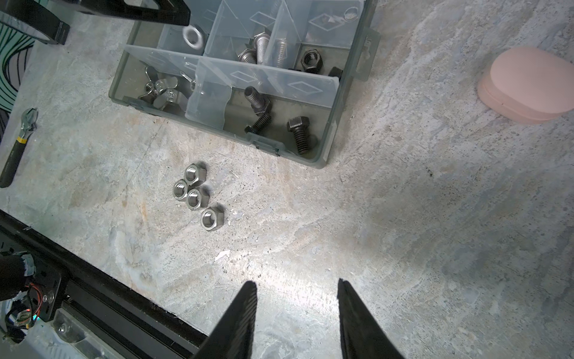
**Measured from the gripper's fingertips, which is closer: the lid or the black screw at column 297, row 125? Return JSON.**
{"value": "black screw"}

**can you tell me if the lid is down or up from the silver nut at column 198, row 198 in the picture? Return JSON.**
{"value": "up"}

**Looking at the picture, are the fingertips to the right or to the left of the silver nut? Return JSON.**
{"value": "right"}

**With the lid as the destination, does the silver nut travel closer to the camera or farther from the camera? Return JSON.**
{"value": "closer"}

